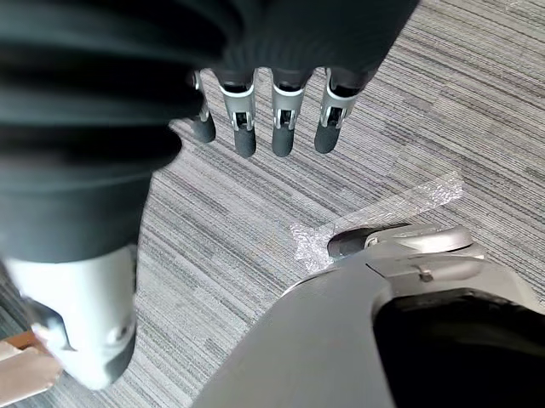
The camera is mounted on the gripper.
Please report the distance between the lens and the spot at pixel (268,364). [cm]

7.9 centimeters

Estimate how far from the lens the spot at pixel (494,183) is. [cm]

48.2 centimeters

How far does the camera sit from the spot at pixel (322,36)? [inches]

2.4 inches

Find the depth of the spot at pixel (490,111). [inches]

19.1 inches

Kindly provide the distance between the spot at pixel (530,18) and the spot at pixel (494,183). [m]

0.340 meters

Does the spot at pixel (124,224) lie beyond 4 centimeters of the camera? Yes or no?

Yes

